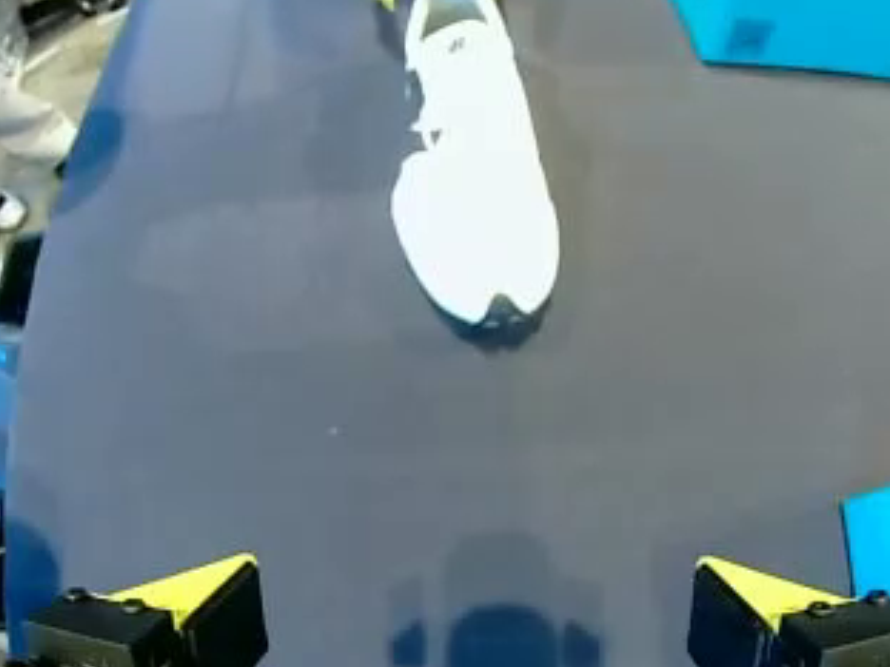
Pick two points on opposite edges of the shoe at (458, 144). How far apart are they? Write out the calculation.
Real size ≈ 8.3 cm
Opposite edges: (409, 157), (530, 126)
Size in pixels = √((530 - 409)² + (157 - 126)²) = 125 px
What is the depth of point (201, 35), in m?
0.545
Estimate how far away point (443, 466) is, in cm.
38.0
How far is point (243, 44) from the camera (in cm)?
53.3
